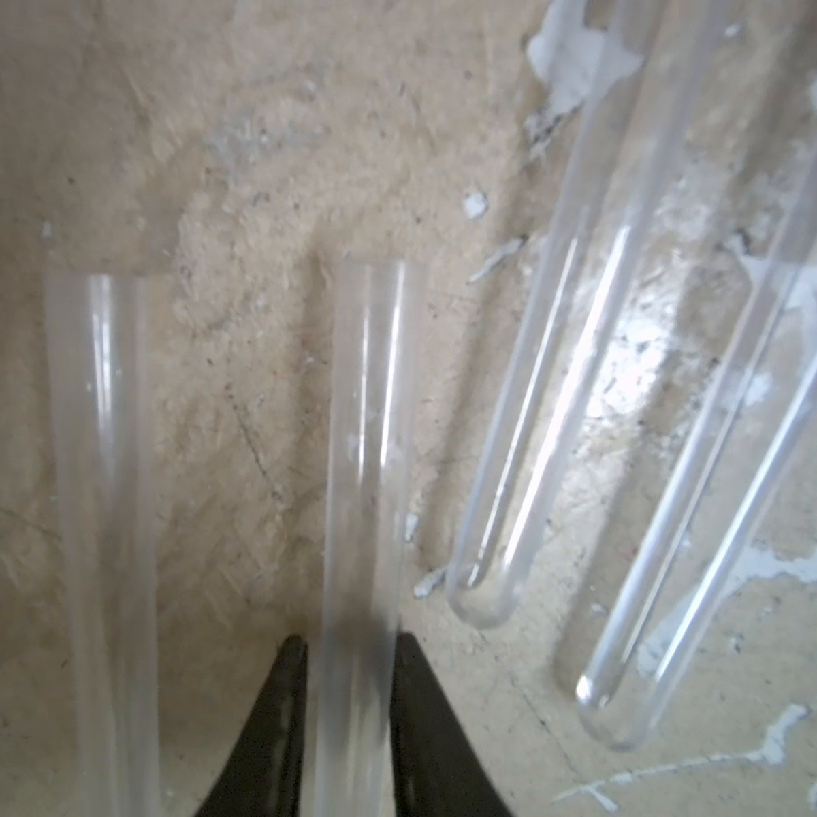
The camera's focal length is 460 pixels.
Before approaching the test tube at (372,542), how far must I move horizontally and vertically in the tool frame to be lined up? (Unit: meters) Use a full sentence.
Move the gripper 0.004 meters to the right and 0.024 meters up.
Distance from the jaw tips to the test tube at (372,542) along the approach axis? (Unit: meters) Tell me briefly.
Roughly 0.007 meters.
